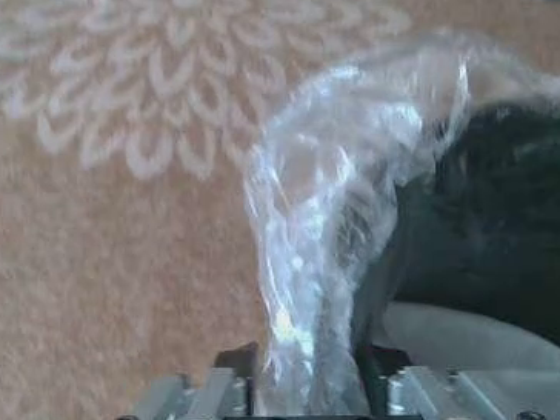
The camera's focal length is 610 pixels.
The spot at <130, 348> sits 44 centimetres from the camera.
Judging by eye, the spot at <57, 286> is 46 centimetres from the camera.
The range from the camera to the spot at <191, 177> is 52 centimetres.
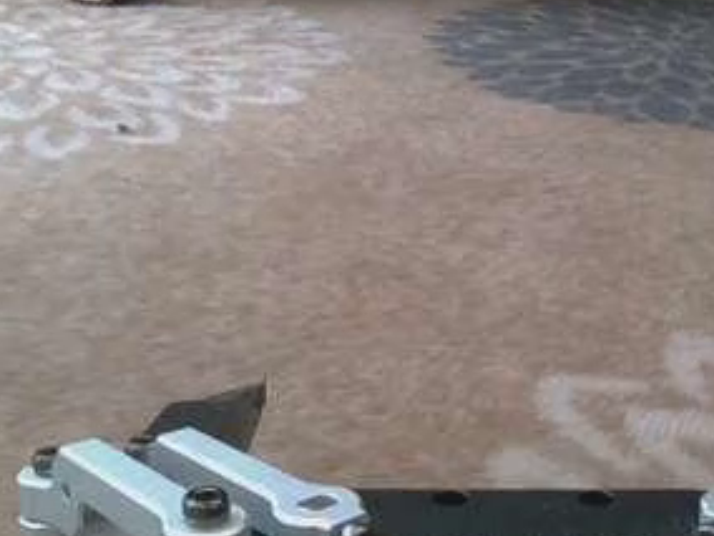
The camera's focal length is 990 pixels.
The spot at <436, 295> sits 41 centimetres from the camera.
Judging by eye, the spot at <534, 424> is 33 centimetres from the camera.
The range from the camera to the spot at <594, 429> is 33 centimetres.
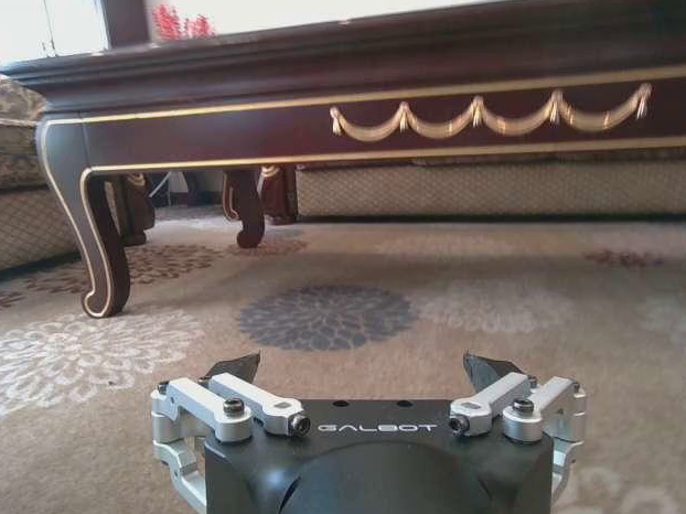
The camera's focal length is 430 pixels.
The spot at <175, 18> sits 271 centimetres from the camera.
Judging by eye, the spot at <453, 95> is 65 centimetres from the camera.
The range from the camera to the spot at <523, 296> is 94 centimetres.
